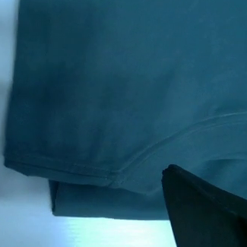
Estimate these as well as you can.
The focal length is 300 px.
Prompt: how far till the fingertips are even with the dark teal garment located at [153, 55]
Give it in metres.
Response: 0.093 m

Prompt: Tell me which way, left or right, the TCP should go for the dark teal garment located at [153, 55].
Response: Right

